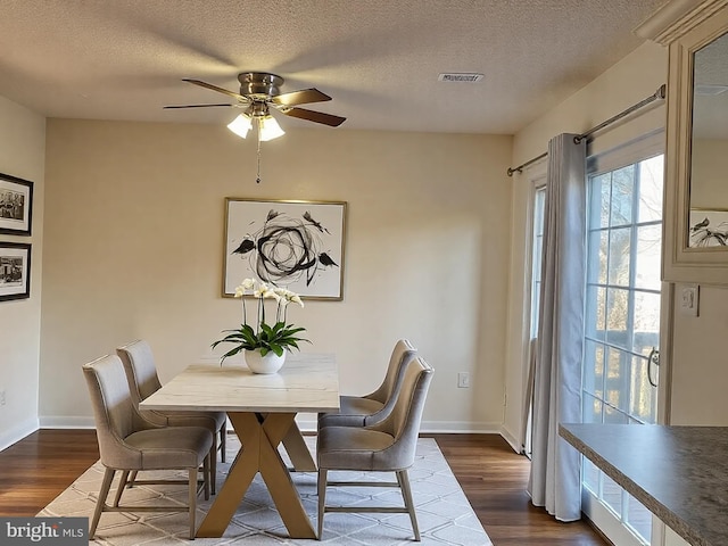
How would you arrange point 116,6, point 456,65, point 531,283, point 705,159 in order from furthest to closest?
1. point 531,283
2. point 456,65
3. point 116,6
4. point 705,159

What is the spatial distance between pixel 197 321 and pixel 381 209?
1666mm

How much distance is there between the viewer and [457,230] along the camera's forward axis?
16.4 ft

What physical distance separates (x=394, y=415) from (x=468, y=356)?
6.04ft

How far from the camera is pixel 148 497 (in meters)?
3.49

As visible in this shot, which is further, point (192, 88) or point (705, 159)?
point (192, 88)

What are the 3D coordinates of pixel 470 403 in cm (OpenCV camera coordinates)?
(85, 104, 508)

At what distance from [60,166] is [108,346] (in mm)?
1410

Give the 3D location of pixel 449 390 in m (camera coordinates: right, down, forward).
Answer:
(0.68, 0.94, 5.07)

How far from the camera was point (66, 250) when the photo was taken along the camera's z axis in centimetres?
484

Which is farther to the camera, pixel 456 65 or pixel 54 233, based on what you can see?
pixel 54 233

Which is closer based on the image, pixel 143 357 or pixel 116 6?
pixel 116 6

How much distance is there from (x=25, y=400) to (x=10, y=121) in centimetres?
200

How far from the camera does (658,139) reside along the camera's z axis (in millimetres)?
2826

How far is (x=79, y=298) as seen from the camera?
16.0ft

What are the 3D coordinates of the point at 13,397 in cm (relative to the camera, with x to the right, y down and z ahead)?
(-246, 87, 448)

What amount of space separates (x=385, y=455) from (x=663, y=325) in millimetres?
1344

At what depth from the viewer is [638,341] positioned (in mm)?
2988

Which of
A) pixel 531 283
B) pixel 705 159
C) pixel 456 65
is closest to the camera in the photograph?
pixel 705 159

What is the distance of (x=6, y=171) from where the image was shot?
13.9ft

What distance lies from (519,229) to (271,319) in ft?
6.65

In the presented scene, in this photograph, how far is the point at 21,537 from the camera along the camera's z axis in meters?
2.91

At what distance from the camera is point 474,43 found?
2932mm
